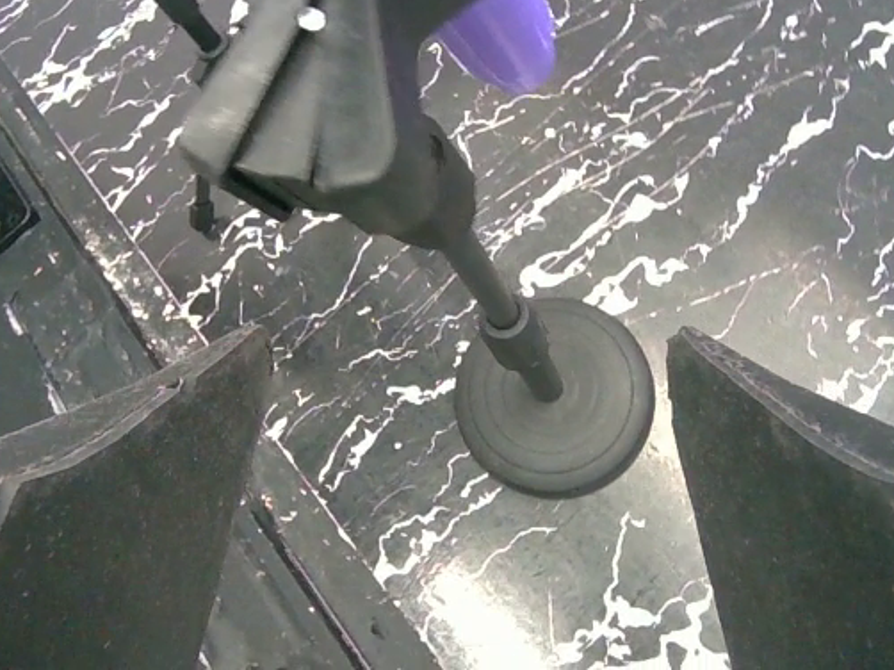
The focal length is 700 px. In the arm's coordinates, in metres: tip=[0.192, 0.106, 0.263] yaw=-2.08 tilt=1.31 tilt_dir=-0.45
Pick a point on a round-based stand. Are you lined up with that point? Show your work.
Round-based stand: pixel (561, 448)
Where the gripper would land if lowered straight down: (569, 482)
Gap right in the picture ~ -0.003 m
Gap up in the picture ~ 0.016 m
Picture right, in the arm's axes = (cos(yaw), sin(yaw)) = (cos(-2.08), sin(-2.08)) = (-0.487, -0.873)
Picture up, in the arm's axes = (-sin(yaw), cos(yaw)) = (0.873, -0.487)
Move = gap right * picture right + gap up * picture up = -0.003 * (-0.487, -0.873) + 0.016 * (0.873, -0.487) = (0.015, -0.005) m
New position = tip + move = (0.192, 0.106) + (0.015, -0.005) = (0.207, 0.101) m
Length of the move = sqrt(0.015**2 + (-0.005)**2) = 0.016 m
Lined up (within 0.02 m)? 0.016 < 0.02, so yes
